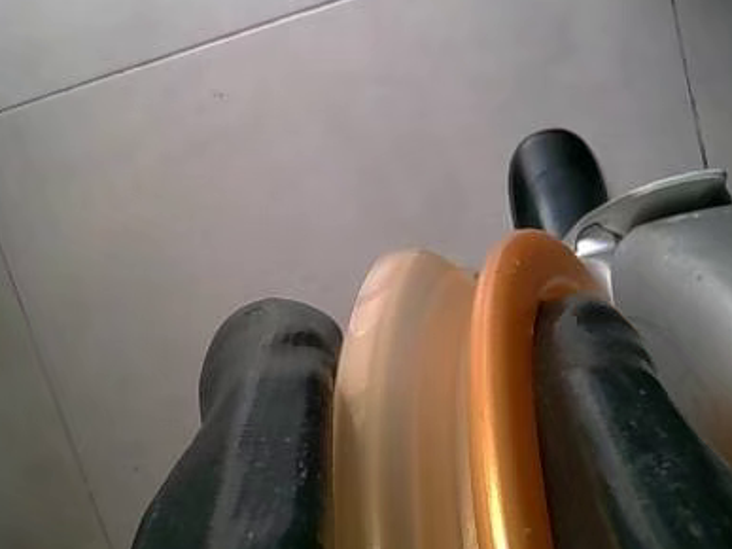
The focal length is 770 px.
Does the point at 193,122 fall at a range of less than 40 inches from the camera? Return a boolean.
true
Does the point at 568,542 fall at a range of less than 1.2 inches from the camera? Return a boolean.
false
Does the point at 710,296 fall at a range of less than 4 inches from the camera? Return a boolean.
false
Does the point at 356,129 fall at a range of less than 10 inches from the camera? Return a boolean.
false
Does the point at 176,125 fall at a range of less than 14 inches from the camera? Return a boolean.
false
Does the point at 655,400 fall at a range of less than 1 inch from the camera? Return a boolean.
false
